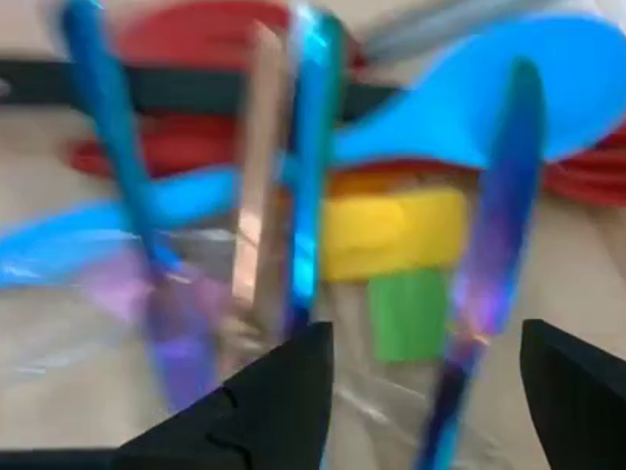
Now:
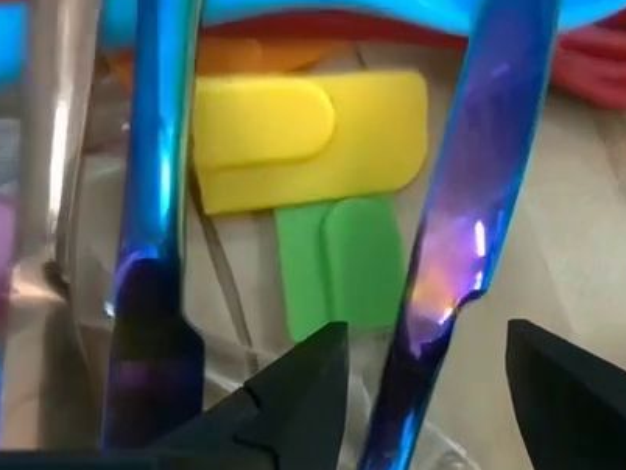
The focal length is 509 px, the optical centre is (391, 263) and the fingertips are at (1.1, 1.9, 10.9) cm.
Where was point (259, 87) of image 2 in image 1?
[360, 204]
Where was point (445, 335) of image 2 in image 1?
[471, 354]
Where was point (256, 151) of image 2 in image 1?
[357, 243]
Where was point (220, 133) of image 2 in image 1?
[337, 232]
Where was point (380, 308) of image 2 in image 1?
[435, 343]
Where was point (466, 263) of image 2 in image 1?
[487, 306]
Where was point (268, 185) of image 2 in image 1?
[364, 263]
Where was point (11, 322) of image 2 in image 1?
[224, 351]
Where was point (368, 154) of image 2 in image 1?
[427, 242]
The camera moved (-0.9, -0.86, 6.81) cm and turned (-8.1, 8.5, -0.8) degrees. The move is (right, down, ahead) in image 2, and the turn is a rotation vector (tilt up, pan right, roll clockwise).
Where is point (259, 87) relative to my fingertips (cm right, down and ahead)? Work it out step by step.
In image 1: (360, 204)
Lens distortion: small
Without the rotation = (360, 204) rotated by (8.1, -8.5, 0.8) degrees = (282, 126)
Disparity in y = 126 − 87 = 39 px
Pixels from centre = 126 − 263 = -137 px
Depth = (focal length × move down − pixels from centre × move ahead) ÷ disparity = (509 × (-0.86) − (-137) × 6.81) ÷ 39 = (-437.74 − (-932.97)) ÷ 39 = 495.23 ÷ 39 = 12.7 cm
Right of the camera = (x − centre x) × depth ÷ focal length = (259 − 391) × 12.7 ÷ 509 = -3.3 cm
Down from the camera = (y − centre y) × depth ÷ focal length = (87 − 263) × 12.7 ÷ 509 = -4.4 cm
From the fingertips = (right, down, depth) − fingertips = (-3.3, -4.4, 12.7) − (1.1, 1.9, 10.9) = (-4.4, -6.3, 1.8) cm
If I closed now, would that point be between the fingertips? no
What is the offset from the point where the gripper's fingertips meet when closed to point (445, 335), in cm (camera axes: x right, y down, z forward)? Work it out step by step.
In image 1: (471, 354)
Lens distortion: small
Without the rotation = (471, 354) rotated by (8.1, -8.5, 0.8) degrees = (393, 281)
Disparity in y = 281 − 335 = -54 px
Pixels from centre = 281 − 263 = 18 px
Depth = (focal length × move down − pixels from centre × move ahead) ÷ disparity = (509 × (-0.86) − 18 × 6.81) ÷ (-54) = (-437.74 − 122.58) ÷ (-54) = -560.32 ÷ (-54) = 10.4 cm
Right of the camera = (x − centre x) × depth ÷ focal length = (445 − 391) × 10.4 ÷ 509 = 1.1 cm
Down from the camera = (y − centre y) × depth ÷ focal length = (335 − 263) × 10.4 ÷ 509 = 1.5 cm
From the fingertips = (right, down, depth) − fingertips = (1.1, 1.5, 10.4) − (1.1, 1.9, 10.9) = (0.0, -0.4, -0.5) cm
If I closed now, would that point be between the fingertips? yes
